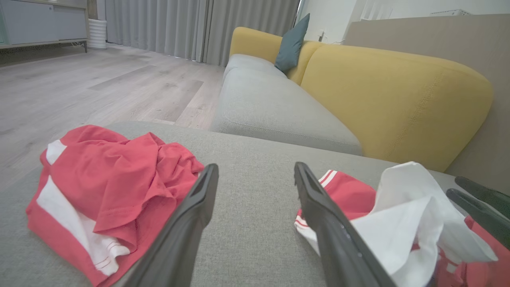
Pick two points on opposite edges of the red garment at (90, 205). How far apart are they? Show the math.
Actual size ≈ 15.6 cm
Opposite edges: (57, 253), (140, 136)
Size in the image = √((140 - 57)² + (253 - 136)²) = 143 px
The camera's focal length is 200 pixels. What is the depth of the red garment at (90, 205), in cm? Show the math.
Distance from the camera = focal length · actual size / size in the image = 200 · 15.6 / 143 = 21.8 cm
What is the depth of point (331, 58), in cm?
117.3
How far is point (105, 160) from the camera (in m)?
0.219
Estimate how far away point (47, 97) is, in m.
1.151
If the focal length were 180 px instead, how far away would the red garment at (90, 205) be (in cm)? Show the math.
Distance from the camera = focal length · actual size / size in the image = 180 · 15.6 / 143 = 19.6 cm
